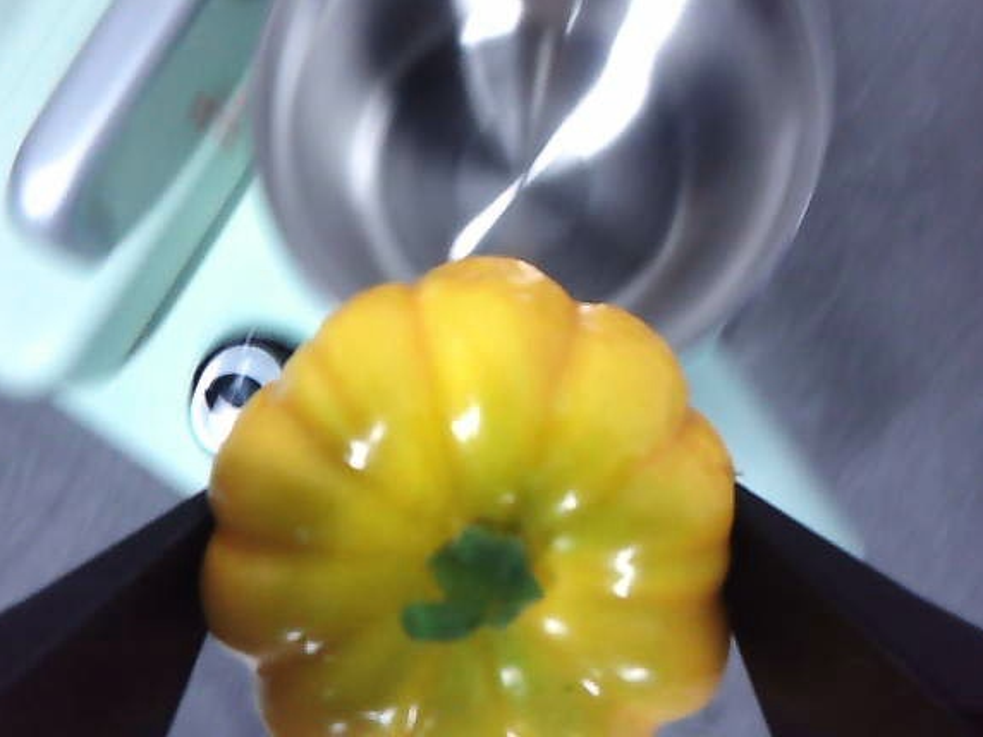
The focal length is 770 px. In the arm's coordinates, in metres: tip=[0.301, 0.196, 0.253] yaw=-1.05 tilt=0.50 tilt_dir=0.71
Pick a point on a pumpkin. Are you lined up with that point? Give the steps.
Pumpkin: pixel (470, 507)
Where the gripper would land: (471, 508)
Offset right in the image ≈ 0.002 m
Offset up in the image ≈ 0.003 m
Image right, in the arm's axes = (cos(yaw), sin(yaw)) = (cos(-1.05), sin(-1.05)) = (0.498, -0.867)
Image up, in the arm's axes = (-sin(yaw), cos(yaw)) = (0.867, 0.498)
Move = offset right × image right + offset up × image up = 0.002 × (0.498, -0.867) + 0.003 × (0.867, 0.498) = (0.004, 0.000) m
New position = tip + move = (0.301, 0.196) + (0.004, 0.000) = (0.305, 0.196) m
Length of the move = √(0.004² + 0.000²) = 0.004 m
Lined up (within 0.02 m)? 0.004 < 0.02, so yes
